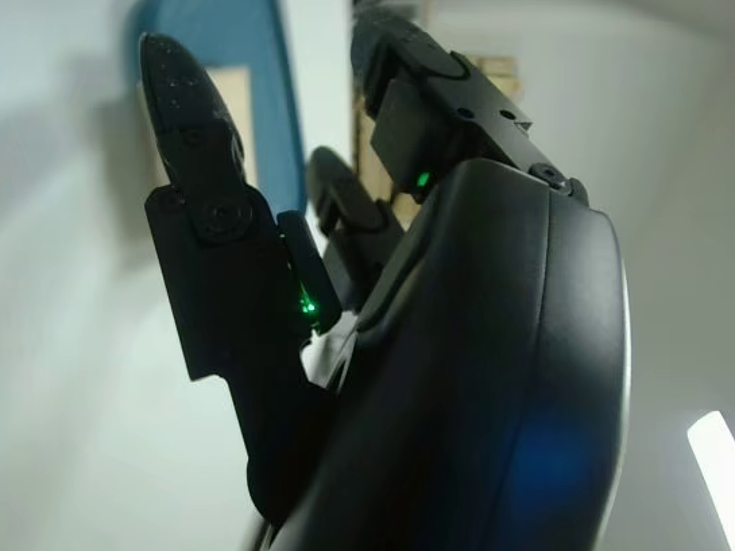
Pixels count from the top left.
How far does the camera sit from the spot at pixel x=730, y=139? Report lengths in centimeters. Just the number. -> 300.0
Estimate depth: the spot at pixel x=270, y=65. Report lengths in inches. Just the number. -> 12.1
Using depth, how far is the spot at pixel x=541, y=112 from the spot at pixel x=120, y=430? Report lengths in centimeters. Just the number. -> 394.2
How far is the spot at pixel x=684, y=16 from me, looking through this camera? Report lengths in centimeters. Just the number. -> 316.8
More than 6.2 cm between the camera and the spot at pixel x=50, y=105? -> yes
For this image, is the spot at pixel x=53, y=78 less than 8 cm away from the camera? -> no
